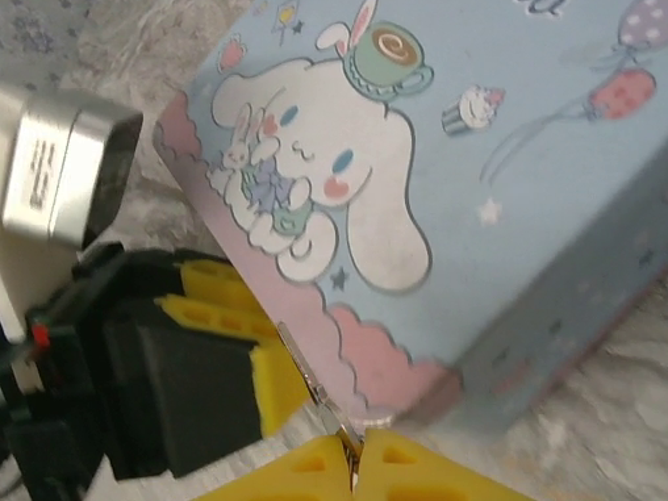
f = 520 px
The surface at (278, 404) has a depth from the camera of 0.156 m.
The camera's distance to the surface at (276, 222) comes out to 0.150 m.
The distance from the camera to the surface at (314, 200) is 0.143 m.
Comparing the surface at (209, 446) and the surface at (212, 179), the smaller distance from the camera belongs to the surface at (209, 446).
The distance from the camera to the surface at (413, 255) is 0.119 m.
